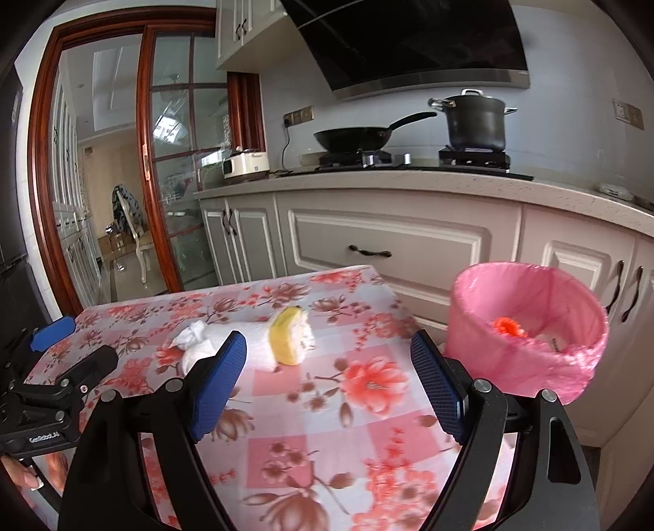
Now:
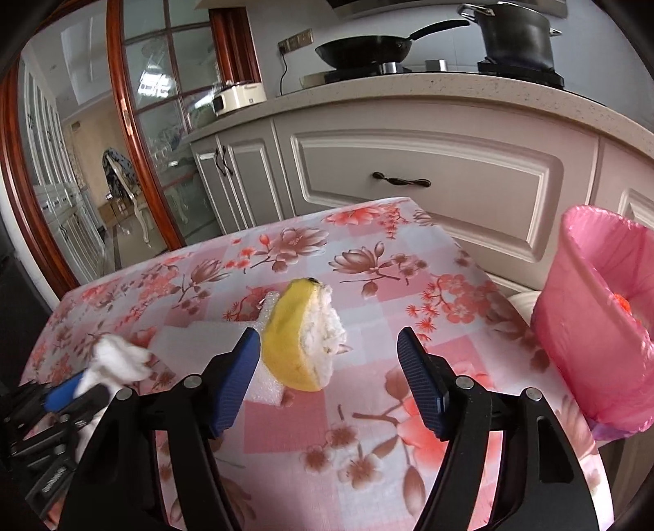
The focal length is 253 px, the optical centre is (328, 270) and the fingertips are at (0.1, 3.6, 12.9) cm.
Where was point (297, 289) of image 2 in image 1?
[289, 310]
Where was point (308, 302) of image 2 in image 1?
[295, 316]
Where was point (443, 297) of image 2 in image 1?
[376, 325]
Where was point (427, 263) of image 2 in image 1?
[371, 307]
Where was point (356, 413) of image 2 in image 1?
[316, 376]
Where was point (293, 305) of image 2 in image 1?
[287, 316]
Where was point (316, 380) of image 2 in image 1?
[295, 359]
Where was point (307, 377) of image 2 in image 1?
[291, 358]
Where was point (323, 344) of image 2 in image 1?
[301, 340]
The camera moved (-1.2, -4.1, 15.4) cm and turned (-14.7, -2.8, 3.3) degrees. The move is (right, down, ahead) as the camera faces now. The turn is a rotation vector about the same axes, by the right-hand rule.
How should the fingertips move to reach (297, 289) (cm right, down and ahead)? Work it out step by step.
Same point in image 1: (289, 310)
Lens distortion: small
With the camera's turn undone = (289, 310) rotated by (14.7, 2.8, -3.3) degrees = (302, 246)
Shift in y = 246 − 289 = -43 px
Pixels from centre = 246 − 270 = -24 px
Depth = (focal length × move down − pixels from centre × move ahead) ÷ shift = (253 × (-4.1) − (-24) × 15.4) ÷ (-43) = (-1037.3 − (-369.6)) ÷ (-43) = -667.7 ÷ (-43) = 15.5 cm
Right of the camera = (x − centre x) × depth ÷ focal length = (297 − 328) × 15.5 ÷ 253 = -1.9 cm
Down from the camera = (y − centre y) × depth ÷ focal length = (289 − 270) × 15.5 ÷ 253 = 1.2 cm
From the fingertips = (right, down, depth) − fingertips = (-1.9, 1.2, 15.5) − (0.1, 3.6, 12.9) = (-2.0, -2.4, 2.6) cm
Between the fingers? no
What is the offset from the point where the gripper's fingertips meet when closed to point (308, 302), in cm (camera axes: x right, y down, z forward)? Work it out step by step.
Same point in image 1: (295, 316)
Lens distortion: small
With the camera's turn undone = (295, 316) rotated by (14.7, 2.8, -3.3) degrees = (309, 252)
Shift in y = 252 − 302 = -50 px
Pixels from centre = 252 − 270 = -18 px
Depth = (focal length × move down − pixels from centre × move ahead) ÷ shift = (253 × (-4.1) − (-18) × 15.4) ÷ (-50) = (-1037.3 − (-277.2)) ÷ (-50) = -760.1 ÷ (-50) = 15.2 cm
Right of the camera = (x − centre x) × depth ÷ focal length = (308 − 328) × 15.2 ÷ 253 = -1.2 cm
Down from the camera = (y − centre y) × depth ÷ focal length = (302 − 270) × 15.2 ÷ 253 = 1.9 cm
From the fingertips = (right, down, depth) − fingertips = (-1.2, 1.9, 15.2) − (0.1, 3.6, 12.9) = (-1.3, -1.7, 2.3) cm
Between the fingers? no
